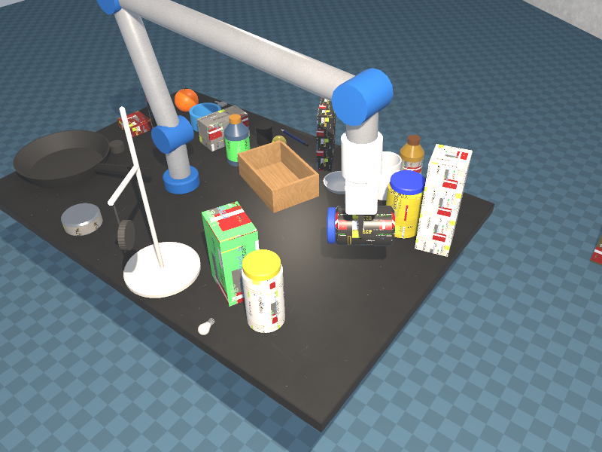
Depth reading at the cylinder located at x=264, y=132, in m?
1.47
Please tell me the depth of the bulb located at x=205, y=327 as seen from the camera. (Unit: m)
0.98
From the camera's point of view, which is nearer: the point at x=204, y=133 or the jar located at x=263, y=291?
jar located at x=263, y=291
Please tell me the depth of the point at x=23, y=404 as seen from the camera. (Unit: m)
1.77
